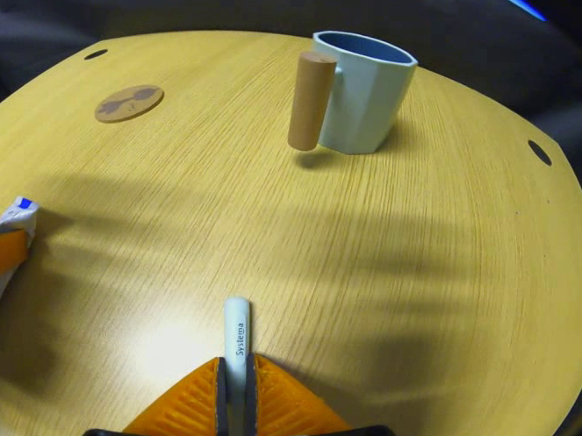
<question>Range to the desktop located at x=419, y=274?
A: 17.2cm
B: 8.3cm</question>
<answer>A</answer>
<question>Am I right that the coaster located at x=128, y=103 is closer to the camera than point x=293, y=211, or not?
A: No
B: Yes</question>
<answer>A</answer>
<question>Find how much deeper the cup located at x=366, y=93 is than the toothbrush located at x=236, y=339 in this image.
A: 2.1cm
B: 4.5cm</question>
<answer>B</answer>
